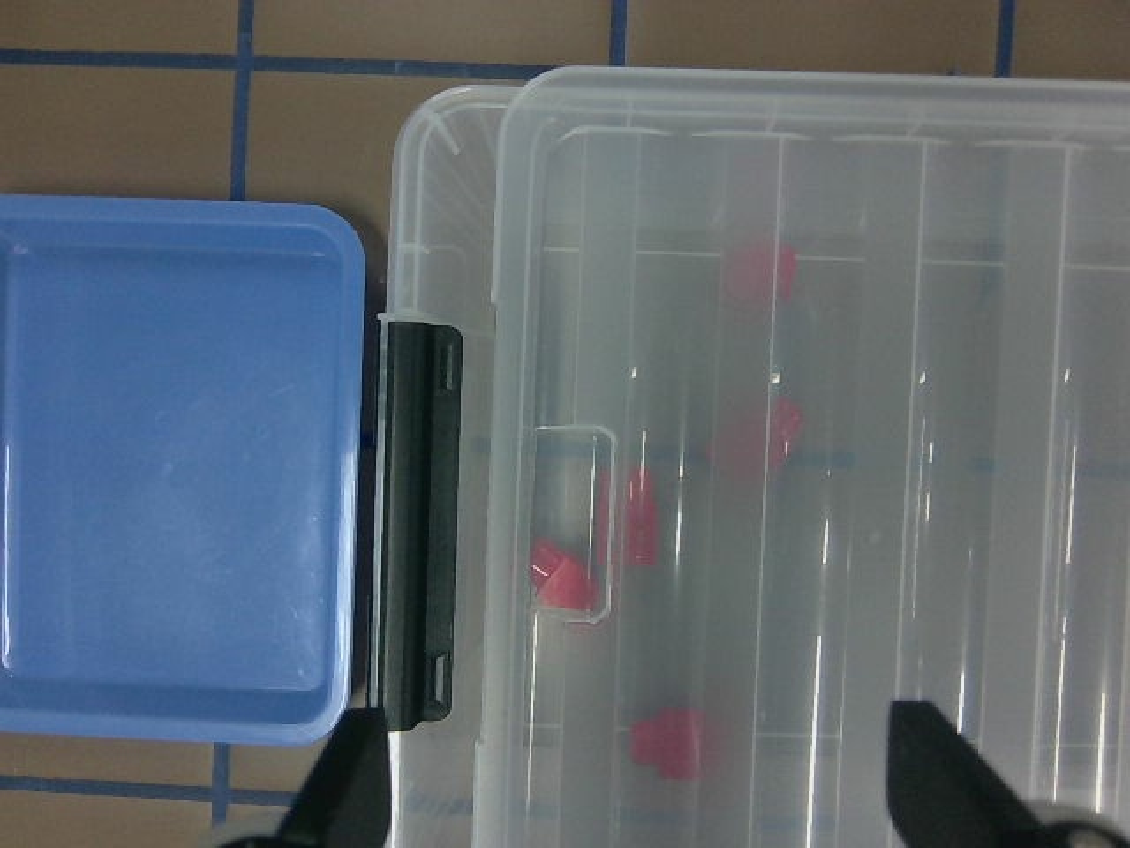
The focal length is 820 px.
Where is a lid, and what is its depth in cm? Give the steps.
Location: (182, 334)
Endpoints: (166, 737), (183, 202)
Apparent size = √((183 − 166)² + (737 − 202)²) = 535 px
Real size ≈ 33.2 cm
Distance = focal length × real size / apparent size = 820 × 33.2 / 535 = 50.9 cm
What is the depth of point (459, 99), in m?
0.335
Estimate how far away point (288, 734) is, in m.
0.507
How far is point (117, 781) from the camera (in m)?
0.537
